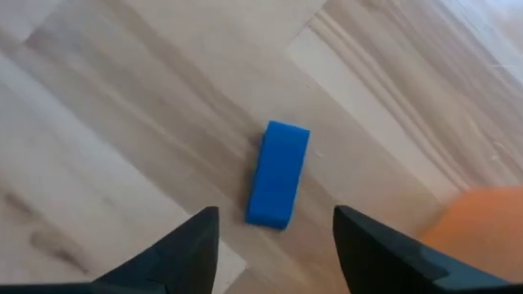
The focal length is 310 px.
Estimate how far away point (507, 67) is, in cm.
16.2
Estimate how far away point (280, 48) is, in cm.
15.0
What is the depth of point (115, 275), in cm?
6.0
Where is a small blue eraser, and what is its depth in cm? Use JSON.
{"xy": [286, 137], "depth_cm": 14.5}
